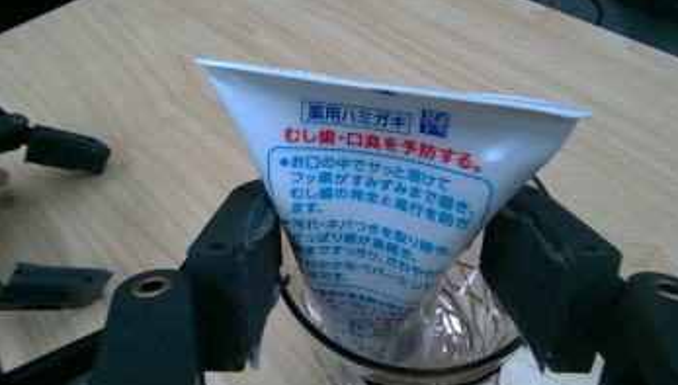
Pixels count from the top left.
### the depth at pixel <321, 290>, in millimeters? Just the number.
83

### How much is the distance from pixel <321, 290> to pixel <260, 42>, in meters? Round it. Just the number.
0.29

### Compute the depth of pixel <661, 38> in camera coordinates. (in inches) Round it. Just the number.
51

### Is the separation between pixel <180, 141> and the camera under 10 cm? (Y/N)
N.

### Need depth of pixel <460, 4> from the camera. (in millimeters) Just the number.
346

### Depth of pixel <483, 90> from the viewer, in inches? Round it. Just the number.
11

